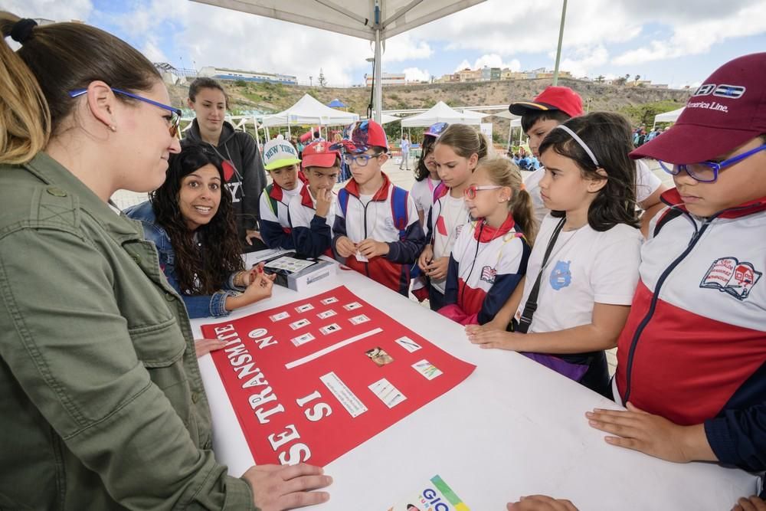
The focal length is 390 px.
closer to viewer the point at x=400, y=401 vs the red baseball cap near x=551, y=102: point at x=400, y=401
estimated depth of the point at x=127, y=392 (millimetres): 435
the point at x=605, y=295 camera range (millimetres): 752
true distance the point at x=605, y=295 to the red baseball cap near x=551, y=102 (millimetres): 712
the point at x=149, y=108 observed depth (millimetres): 558
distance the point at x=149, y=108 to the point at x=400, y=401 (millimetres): 587
